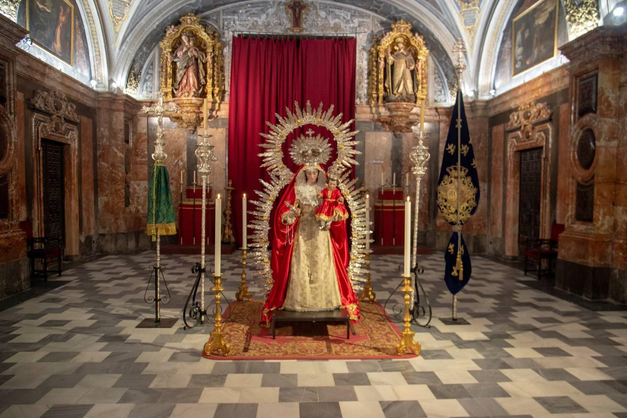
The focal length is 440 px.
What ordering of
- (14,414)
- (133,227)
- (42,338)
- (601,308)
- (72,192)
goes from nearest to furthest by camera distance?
(14,414) → (42,338) → (601,308) → (72,192) → (133,227)

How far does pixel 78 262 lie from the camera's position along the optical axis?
9584 millimetres

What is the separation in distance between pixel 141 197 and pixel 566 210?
32.5 feet

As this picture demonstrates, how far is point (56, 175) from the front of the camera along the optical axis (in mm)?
9293

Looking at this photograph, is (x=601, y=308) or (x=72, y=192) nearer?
(x=601, y=308)

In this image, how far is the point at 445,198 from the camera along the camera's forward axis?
5544 millimetres

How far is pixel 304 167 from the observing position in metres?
5.09

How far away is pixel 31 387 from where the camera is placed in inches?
143

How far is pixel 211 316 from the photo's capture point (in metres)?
5.73

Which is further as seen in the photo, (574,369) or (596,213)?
(596,213)

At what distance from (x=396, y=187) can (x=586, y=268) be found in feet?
18.5

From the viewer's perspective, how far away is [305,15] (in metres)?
11.9

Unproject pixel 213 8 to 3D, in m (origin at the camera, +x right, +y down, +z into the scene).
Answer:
(-2.67, -5.36, 11.82)

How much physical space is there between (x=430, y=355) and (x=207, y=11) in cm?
1083

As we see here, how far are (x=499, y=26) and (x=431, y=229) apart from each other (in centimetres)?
531

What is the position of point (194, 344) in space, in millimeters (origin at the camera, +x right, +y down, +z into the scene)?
(-1255, 1429, 4671)

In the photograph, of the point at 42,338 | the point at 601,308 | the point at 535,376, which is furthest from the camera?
the point at 601,308

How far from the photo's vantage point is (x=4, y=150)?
6.72 m

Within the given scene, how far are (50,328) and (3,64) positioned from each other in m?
4.19

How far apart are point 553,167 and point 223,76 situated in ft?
27.3

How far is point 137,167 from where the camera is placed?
1178cm

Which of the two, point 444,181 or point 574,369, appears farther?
point 444,181

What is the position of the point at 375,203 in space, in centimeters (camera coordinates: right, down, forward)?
(167, -15, 1177)
